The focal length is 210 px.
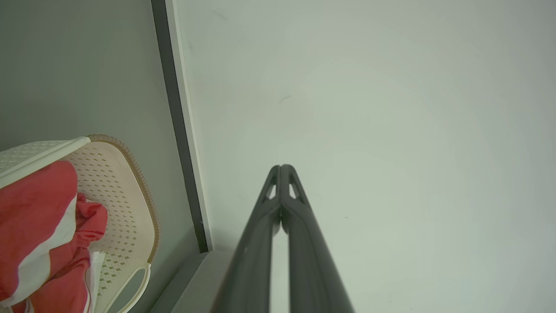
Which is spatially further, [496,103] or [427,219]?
[427,219]

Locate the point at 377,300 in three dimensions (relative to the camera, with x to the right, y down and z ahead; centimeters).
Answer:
(32.7, 44.2, 68.3)

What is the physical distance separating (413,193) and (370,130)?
22.8cm

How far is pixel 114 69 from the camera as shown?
0.417 meters

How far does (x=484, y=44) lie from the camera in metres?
0.391

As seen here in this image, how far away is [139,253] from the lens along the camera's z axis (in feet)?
1.377

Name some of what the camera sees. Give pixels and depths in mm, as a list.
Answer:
- basket (130, 199): 410 mm

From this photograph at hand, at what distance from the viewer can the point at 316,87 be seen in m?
0.513

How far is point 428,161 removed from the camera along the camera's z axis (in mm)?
538

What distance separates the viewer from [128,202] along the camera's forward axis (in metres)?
0.413

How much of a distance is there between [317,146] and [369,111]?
0.160m

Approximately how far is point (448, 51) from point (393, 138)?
0.208 m

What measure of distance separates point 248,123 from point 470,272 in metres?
0.735

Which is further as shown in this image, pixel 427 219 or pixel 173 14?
pixel 427 219

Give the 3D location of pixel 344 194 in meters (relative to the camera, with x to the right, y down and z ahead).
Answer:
(0.192, 0.081, 0.617)

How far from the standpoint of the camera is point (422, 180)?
56.3 cm

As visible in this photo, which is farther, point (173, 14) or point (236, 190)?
point (236, 190)

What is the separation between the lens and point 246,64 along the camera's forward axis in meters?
0.507
